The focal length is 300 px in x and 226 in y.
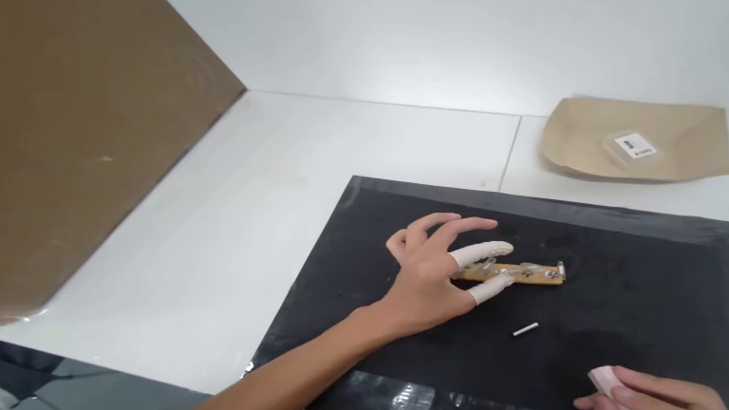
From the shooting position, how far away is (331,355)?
222 millimetres

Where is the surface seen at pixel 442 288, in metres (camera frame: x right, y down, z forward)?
(0.059, 0.086, 0.220)

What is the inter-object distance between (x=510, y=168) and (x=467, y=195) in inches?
2.76

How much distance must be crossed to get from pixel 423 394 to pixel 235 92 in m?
0.574

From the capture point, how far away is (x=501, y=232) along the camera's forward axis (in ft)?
0.962

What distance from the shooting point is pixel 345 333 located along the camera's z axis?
231 mm

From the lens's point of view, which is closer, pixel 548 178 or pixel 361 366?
pixel 361 366

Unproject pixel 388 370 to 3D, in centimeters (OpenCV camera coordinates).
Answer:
(1.7, 19.9, 24.7)

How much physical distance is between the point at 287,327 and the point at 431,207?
224mm

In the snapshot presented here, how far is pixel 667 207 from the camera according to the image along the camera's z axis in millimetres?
254

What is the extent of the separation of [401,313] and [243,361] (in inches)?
7.13

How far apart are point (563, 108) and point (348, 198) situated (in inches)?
11.13

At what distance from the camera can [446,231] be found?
9.86 inches

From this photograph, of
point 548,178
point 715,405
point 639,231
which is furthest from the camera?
point 548,178

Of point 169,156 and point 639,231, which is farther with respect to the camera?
point 169,156

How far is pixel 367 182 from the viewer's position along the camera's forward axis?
395mm

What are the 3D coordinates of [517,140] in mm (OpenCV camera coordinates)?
(190, -109, 370)

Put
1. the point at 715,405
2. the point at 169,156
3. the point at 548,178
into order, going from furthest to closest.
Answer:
the point at 169,156 > the point at 548,178 > the point at 715,405

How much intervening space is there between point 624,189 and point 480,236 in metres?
0.178

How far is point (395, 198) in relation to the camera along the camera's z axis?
36.7cm

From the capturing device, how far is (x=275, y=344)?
0.968 feet

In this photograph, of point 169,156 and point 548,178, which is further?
point 169,156

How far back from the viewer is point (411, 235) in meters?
0.261
